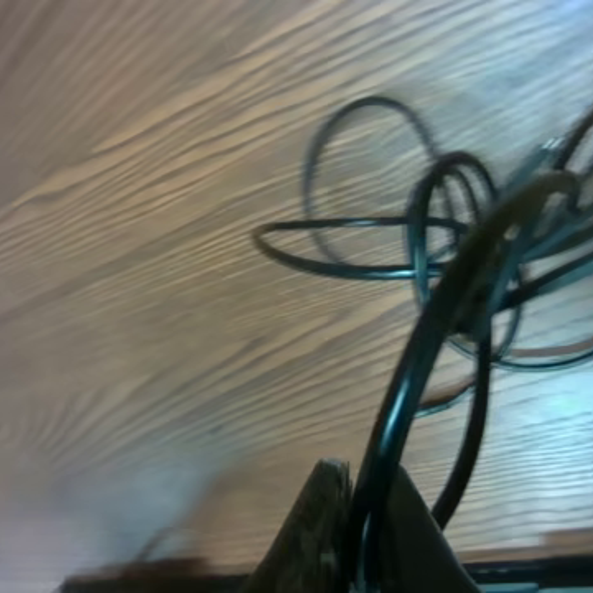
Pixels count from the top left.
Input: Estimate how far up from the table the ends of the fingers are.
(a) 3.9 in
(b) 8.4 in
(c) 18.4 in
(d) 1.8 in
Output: (b)
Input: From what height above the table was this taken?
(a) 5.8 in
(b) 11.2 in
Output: (b)
